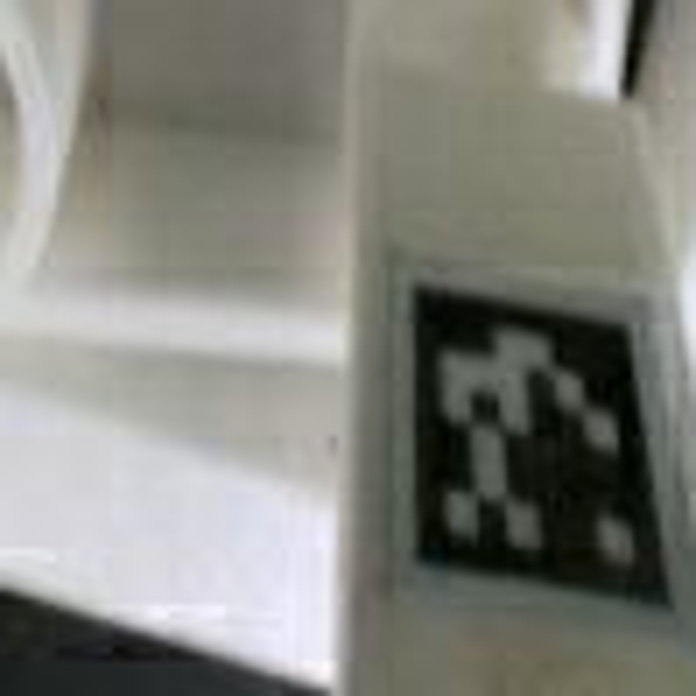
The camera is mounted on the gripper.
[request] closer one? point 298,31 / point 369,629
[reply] Point 369,629 is closest.
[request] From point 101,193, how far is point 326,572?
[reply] roughly 4.4cm
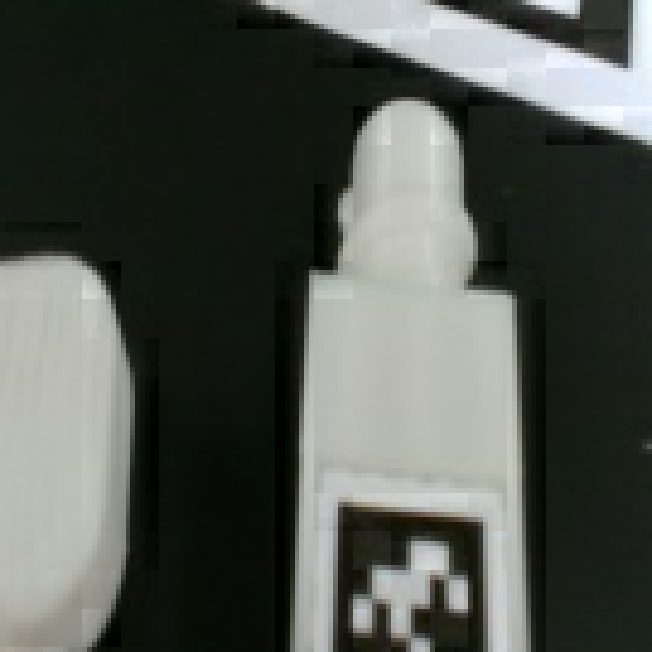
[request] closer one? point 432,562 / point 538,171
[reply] Point 432,562 is closest.
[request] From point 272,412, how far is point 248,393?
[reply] roughly 0.5cm
